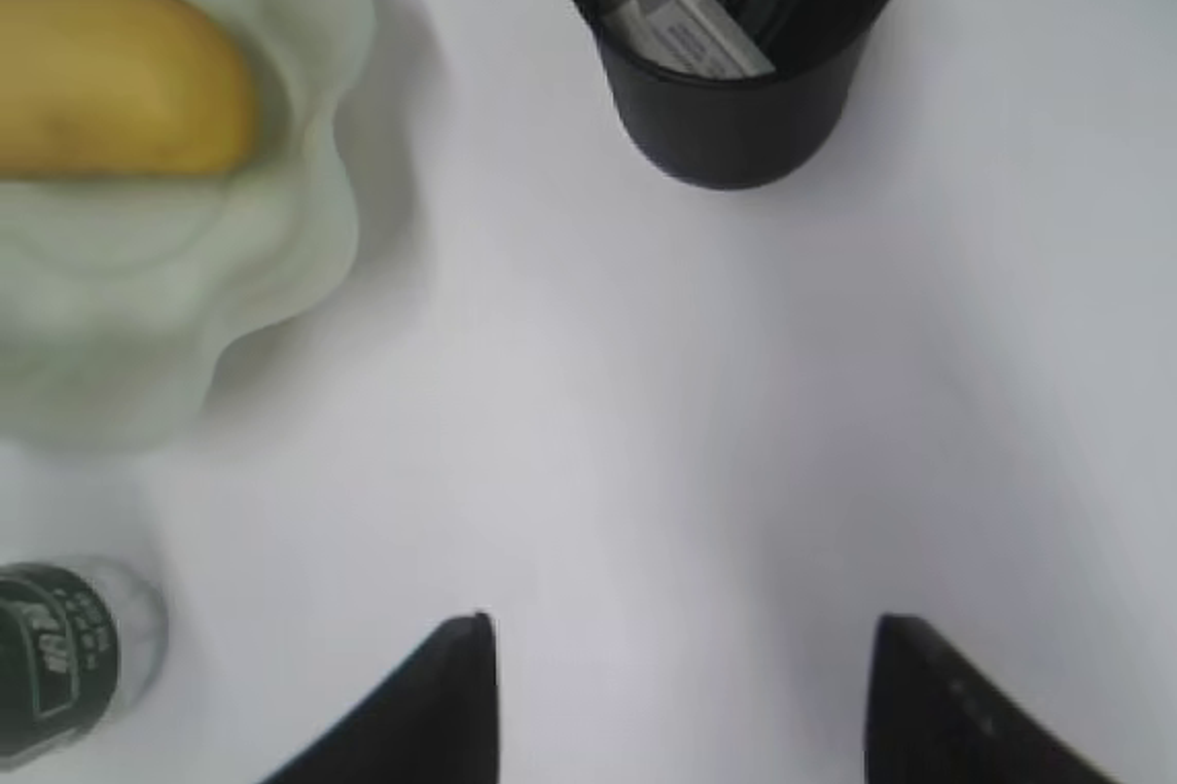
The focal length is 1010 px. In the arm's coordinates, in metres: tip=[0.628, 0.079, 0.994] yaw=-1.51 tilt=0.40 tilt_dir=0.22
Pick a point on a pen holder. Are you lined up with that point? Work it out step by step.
Pen holder: pixel (731, 95)
Where the gripper would land: (711, 542)
Gap right in the picture ~ 0.005 m
Gap up in the picture ~ 0.115 m
Picture right, in the arm's axes = (cos(yaw), sin(yaw)) = (cos(-1.51), sin(-1.51)) = (0.061, -0.998)
Picture up, in the arm's axes = (-sin(yaw), cos(yaw)) = (0.998, 0.061)
Move = gap right * picture right + gap up * picture up = 0.005 * (0.061, -0.998) + 0.115 * (0.998, 0.061) = (0.115, 0.002) m
Target = tip + move = (0.628, 0.079) + (0.115, 0.002) = (0.743, 0.081) m
Distance to move = sqrt(0.115**2 + 0.002**2) = 0.115 m
Lined up (within 0.02 m)? 0.115 >= 0.02, so no
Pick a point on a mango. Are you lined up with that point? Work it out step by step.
Mango: pixel (114, 95)
Where the gripper would land: (711, 542)
Gap right in the picture ~ -0.173 m
Gap up in the picture ~ 0.132 m
Picture right, in the arm's axes = (cos(yaw), sin(yaw)) = (cos(-1.51), sin(-1.51)) = (0.061, -0.998)
Picture up, in the arm's axes = (-sin(yaw), cos(yaw)) = (0.998, 0.061)
Move = gap right * picture right + gap up * picture up = -0.173 * (0.061, -0.998) + 0.132 * (0.998, 0.061) = (0.121, 0.181) m
Target = tip + move = (0.628, 0.079) + (0.121, 0.181) = (0.749, 0.260) m
Distance to move = sqrt(0.121**2 + 0.181**2) = 0.218 m
Lined up (within 0.02 m)? 0.218 >= 0.02, so no
